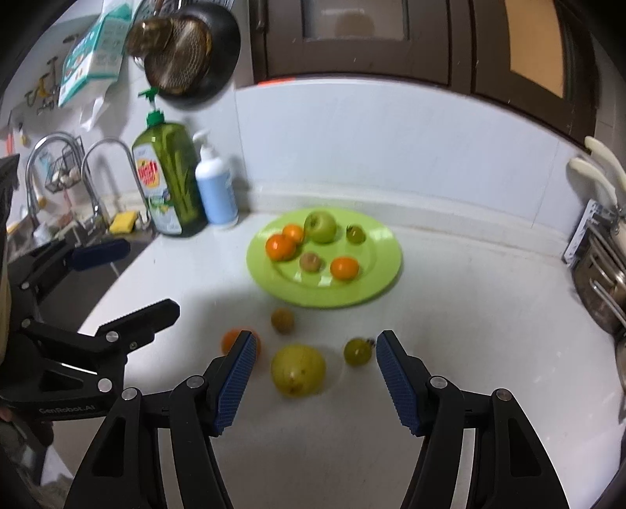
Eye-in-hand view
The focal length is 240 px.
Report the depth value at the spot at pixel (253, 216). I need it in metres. 0.458
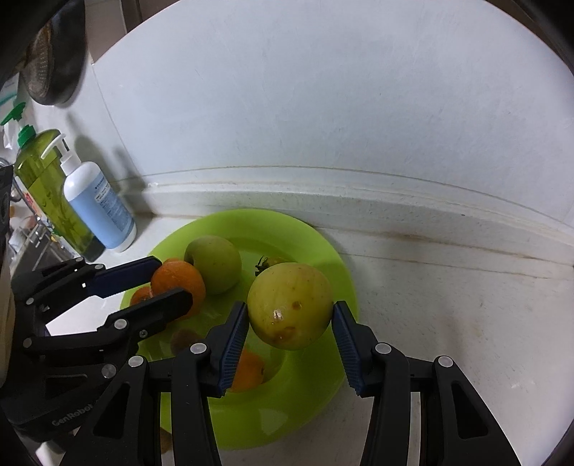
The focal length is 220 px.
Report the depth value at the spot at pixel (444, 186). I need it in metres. 0.163
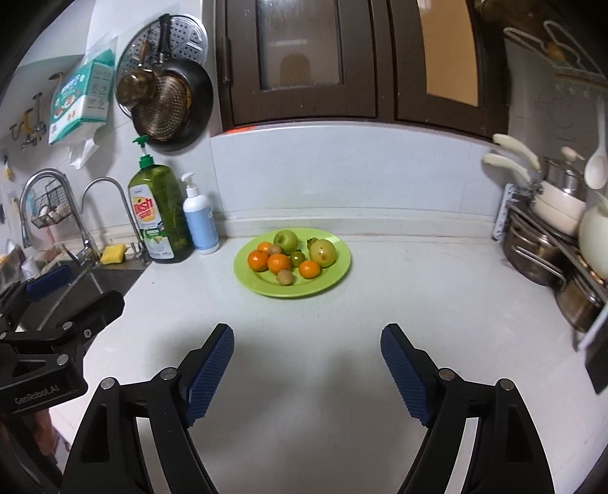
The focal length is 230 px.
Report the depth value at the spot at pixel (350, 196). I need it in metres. 0.499
